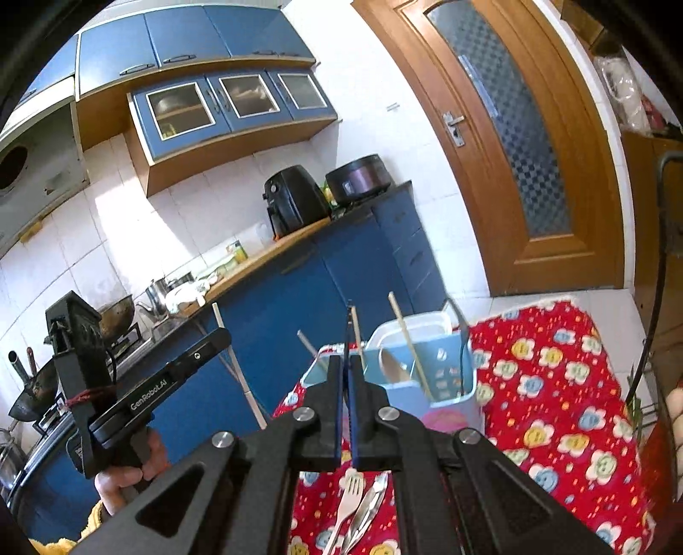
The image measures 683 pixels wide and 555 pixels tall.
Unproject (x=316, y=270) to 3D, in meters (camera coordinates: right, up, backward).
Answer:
(-0.088, 0.089, -0.886)

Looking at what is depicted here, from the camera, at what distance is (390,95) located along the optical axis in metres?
1.06

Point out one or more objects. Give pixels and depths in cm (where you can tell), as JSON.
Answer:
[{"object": "thin dark utensil", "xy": [350, 325]}, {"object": "light blue utensil holder", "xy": [448, 376], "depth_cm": 27.6}, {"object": "red floral cloth", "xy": [555, 384], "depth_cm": 24.4}, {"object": "wooden fork", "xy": [348, 500], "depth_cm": 24.8}, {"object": "wooden spoon", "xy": [390, 363], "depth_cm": 23.2}]

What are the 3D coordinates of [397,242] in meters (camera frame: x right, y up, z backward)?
(0.265, 0.260, -1.229)

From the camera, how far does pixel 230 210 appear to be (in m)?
1.17

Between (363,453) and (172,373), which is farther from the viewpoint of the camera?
(172,373)

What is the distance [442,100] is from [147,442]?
144.9 centimetres

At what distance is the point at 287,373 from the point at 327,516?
57.2 centimetres

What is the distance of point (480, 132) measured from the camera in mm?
918

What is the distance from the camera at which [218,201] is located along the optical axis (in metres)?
1.13

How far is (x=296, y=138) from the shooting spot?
136.3 centimetres

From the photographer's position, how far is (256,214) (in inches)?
50.07

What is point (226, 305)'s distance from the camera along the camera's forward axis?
2.170 feet

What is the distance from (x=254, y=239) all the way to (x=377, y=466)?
1.31m

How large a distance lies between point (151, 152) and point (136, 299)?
595mm

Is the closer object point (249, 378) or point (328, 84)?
point (249, 378)

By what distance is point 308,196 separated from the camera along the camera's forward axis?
108.2cm

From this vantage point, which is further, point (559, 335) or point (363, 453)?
point (559, 335)
